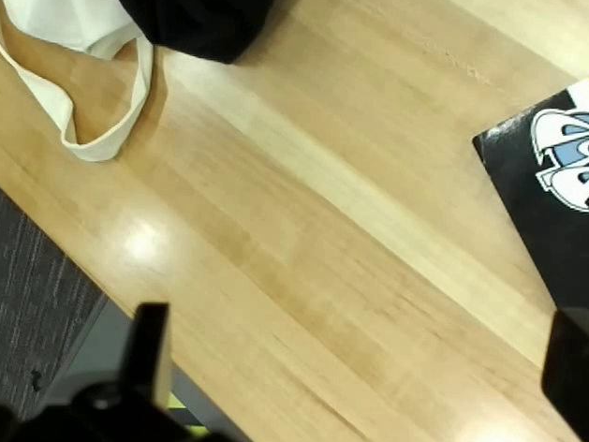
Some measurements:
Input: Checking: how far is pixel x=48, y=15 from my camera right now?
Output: 0.479 m.
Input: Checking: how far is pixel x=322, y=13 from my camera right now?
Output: 0.419 m.
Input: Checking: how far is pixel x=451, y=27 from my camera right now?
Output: 0.387 m.
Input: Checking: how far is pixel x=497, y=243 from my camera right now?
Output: 0.390 m.
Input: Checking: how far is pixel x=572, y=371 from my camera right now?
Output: 0.152 m.
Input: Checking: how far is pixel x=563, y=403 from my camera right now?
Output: 0.157 m.
